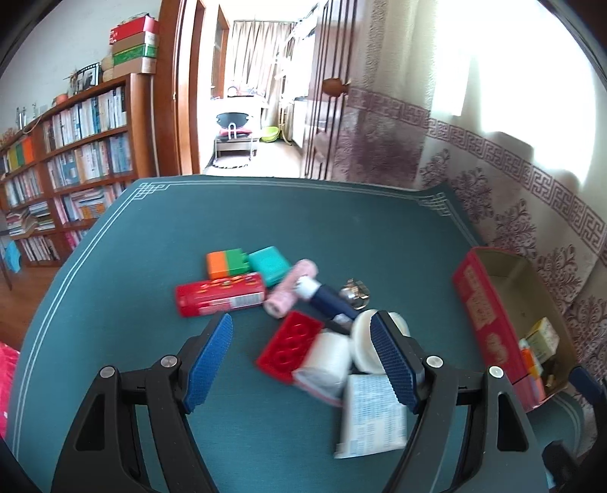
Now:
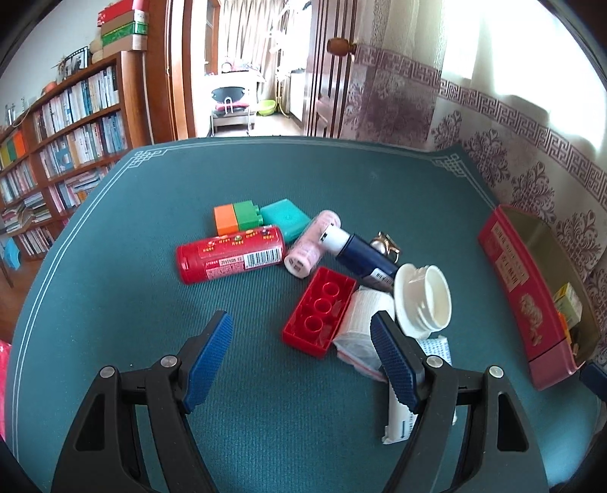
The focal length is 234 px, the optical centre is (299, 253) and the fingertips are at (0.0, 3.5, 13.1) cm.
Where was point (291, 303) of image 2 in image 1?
[267, 338]
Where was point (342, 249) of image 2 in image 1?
[312, 297]
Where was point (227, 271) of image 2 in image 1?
[216, 309]
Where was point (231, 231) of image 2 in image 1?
[222, 276]
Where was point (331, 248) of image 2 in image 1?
[303, 296]
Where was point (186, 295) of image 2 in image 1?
[181, 326]
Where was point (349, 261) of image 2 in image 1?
[318, 306]
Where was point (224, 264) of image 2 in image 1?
[214, 304]
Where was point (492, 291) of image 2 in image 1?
[461, 330]
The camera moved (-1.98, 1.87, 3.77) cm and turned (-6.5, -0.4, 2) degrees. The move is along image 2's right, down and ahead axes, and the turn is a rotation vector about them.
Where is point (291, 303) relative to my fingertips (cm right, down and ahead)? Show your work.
In image 1: (267, 338)
Lens distortion: too large to triangulate
Estimated depth ≈ 18.8 cm
Right of the camera = (x - centre x) * depth / focal length = (291 - 299) * 18.8 / 234 = -0.6 cm
Down from the camera = (y - centre y) * depth / focal length = (303 - 253) * 18.8 / 234 = 4.0 cm
From the fingertips = (right, down, depth) - fingertips = (-0.6, 4.0, 18.8) - (0.0, 3.5, 13.1) = (-0.6, 0.5, 5.7) cm
Between the fingers? no
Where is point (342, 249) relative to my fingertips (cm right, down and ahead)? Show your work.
In image 1: (312, 297)
Lens distortion: small
With the camera's turn undone = (312, 297) rotated by (6.5, 0.4, -2) degrees = (314, 269)
Shift in x = 314 - 342 = -28 px
Pixels from centre = 314 - 299 = 15 px
Depth = (focal length * move right - pixels from centre * move ahead) / shift = (234 * (-1.98) - 15 * 3.77) / (-28) = (-463.32 - 56.55) / (-28) = -519.87 / (-28) = 18.6 cm
Right of the camera = (x - centre x) * depth / focal length = (342 - 299) * 18.6 / 234 = 3.4 cm
Down from the camera = (y - centre y) * depth / focal length = (249 - 253) * 18.6 / 234 = -0.3 cm
From the fingertips = (right, down, depth) - fingertips = (3.4, -0.3, 18.6) - (0.0, 3.5, 13.1) = (3.4, -3.8, 5.5) cm
Between the fingers? no
